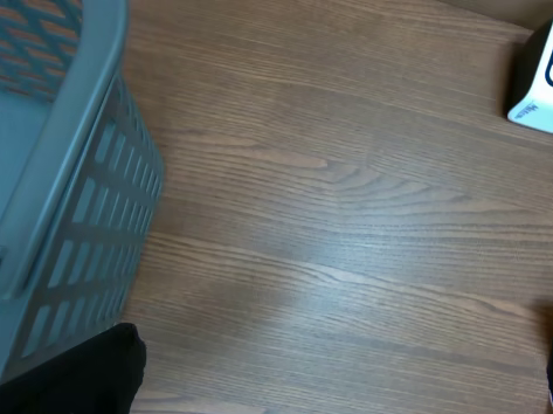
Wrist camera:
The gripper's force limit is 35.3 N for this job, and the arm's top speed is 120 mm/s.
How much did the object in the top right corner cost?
I can't tell what it cost from the photo.
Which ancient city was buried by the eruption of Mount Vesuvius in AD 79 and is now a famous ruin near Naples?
Pompeii
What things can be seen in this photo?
There is a blue-grey plastic basket, a brown wood-grain surface, a white and black object at the top right, a dark gripper part at the bottom left, and a bit of something brown at the right edge.
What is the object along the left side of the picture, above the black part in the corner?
It is a blue-grey plastic basket with slotted sides.
How would you describe where the grey basket at 59,200 is, relative to the fingers, on all three gripper axes? Answer in m.
left: 0.117, then up: 0.004, then forward: 0.079
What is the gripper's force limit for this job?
The gripper's force limit is 35.3 N.
